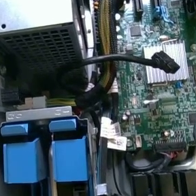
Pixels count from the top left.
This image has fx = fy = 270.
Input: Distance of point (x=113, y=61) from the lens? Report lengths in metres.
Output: 0.243 metres
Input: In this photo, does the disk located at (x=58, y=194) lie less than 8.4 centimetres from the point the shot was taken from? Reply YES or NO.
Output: NO
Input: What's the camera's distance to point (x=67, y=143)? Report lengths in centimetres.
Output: 17.0 centimetres
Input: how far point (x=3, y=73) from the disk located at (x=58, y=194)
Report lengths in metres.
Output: 0.099 metres
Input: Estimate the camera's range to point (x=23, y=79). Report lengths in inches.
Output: 9.0 inches
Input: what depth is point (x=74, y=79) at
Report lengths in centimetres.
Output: 29.0 centimetres
